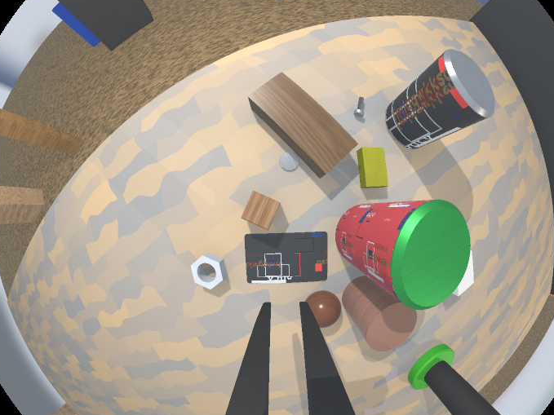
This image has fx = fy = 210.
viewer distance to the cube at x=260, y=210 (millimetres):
183
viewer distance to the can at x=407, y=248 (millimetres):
87
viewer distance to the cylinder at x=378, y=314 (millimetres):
133
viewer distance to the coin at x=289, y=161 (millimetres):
208
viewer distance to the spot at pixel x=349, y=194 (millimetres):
209
